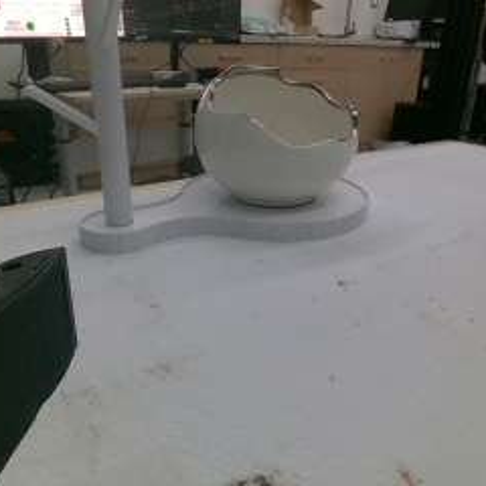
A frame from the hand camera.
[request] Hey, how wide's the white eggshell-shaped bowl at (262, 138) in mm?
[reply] My estimate is 123 mm.
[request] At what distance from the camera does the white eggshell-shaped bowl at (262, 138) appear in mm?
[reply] Roughly 315 mm from the viewpoint.
